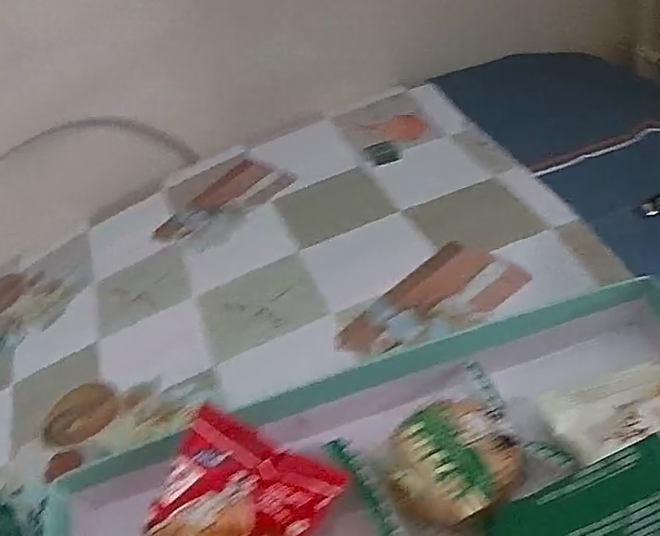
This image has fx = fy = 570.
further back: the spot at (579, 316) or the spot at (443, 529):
the spot at (579, 316)
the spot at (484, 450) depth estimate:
0.196 meters
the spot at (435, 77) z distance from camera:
0.483 meters
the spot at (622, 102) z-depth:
0.407 meters
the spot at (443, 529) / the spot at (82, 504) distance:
0.162 meters
